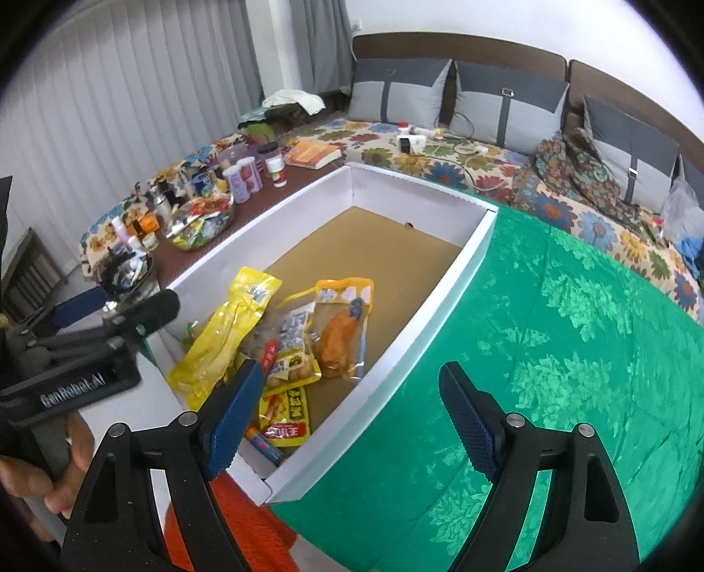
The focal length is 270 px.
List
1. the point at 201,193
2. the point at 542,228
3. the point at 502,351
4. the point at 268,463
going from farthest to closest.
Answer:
the point at 201,193, the point at 542,228, the point at 502,351, the point at 268,463

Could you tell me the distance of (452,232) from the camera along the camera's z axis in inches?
17.97

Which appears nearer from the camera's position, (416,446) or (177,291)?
(416,446)

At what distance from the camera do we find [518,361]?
313 millimetres

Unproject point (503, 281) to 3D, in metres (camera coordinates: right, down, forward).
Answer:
(0.264, -0.017, 0.407)

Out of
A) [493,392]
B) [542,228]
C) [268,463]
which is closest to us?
[268,463]

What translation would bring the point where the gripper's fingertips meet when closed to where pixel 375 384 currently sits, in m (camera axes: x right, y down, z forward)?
(0.023, 0.044, 0.096)

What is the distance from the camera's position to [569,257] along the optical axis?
1.384 ft

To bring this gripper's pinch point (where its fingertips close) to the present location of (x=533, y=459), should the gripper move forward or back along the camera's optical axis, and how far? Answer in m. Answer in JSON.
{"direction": "back", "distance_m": 0.075}

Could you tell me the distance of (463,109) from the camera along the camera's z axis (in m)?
1.01

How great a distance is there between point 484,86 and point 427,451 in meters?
1.42

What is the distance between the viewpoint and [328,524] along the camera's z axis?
0.21m

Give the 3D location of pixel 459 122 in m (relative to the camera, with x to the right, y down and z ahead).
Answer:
(0.543, -0.814, 1.053)

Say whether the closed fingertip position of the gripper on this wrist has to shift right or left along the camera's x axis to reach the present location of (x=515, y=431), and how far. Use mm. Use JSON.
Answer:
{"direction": "right", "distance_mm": 53}

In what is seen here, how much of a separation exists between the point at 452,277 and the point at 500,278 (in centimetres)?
18.2

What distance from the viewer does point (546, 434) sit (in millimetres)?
62

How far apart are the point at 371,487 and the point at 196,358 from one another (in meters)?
0.23

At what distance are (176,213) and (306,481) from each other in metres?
0.79

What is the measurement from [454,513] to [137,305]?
13.33 inches

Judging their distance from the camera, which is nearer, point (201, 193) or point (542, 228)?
point (542, 228)

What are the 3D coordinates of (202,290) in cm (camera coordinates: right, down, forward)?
(-22.7, -0.2, 38.4)

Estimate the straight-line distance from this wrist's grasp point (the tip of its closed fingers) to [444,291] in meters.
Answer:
0.19

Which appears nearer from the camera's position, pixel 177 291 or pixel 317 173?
pixel 177 291

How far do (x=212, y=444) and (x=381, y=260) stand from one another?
0.42m

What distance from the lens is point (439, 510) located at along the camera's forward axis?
0.21 m

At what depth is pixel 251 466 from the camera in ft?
0.61

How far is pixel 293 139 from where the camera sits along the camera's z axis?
1.23 metres
